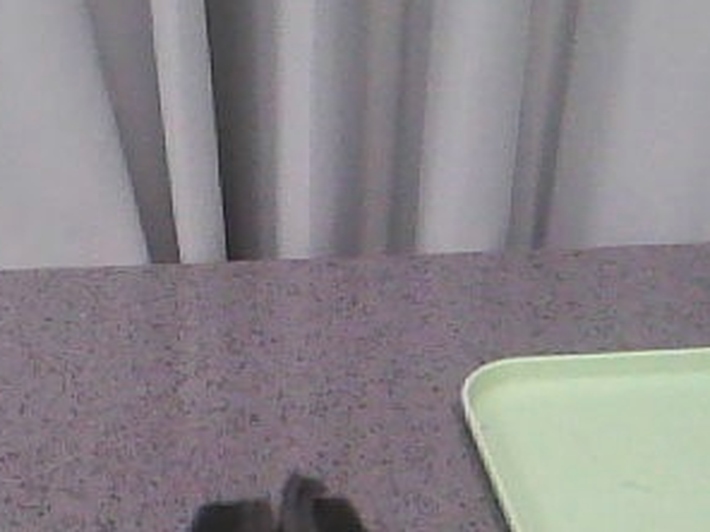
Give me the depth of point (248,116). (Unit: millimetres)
653 mm
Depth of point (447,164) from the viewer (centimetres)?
66.6 cm
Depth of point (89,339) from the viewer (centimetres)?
59.0 cm
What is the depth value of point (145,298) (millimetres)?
629 mm
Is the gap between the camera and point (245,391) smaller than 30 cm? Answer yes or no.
no
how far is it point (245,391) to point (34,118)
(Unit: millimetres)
194 mm
